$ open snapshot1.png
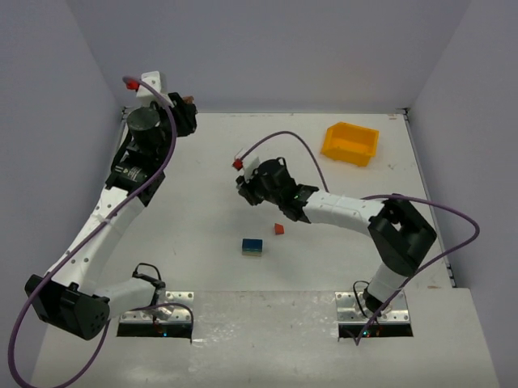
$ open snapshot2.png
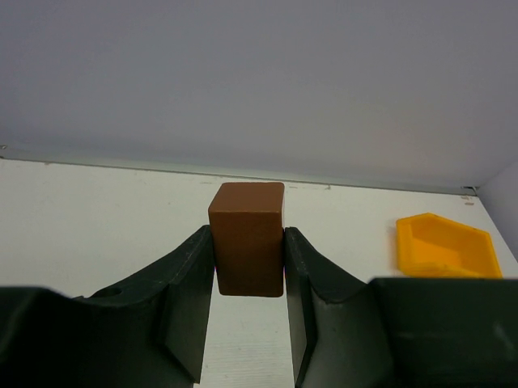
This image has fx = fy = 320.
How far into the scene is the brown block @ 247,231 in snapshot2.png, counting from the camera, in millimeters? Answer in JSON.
{"value_mm": 127}
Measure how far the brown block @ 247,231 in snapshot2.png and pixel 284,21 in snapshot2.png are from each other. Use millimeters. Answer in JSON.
{"value_mm": 425}
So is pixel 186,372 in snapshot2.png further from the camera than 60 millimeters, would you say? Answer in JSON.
{"value": true}
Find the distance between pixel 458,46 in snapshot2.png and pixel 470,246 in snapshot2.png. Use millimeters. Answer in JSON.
{"value_mm": 399}
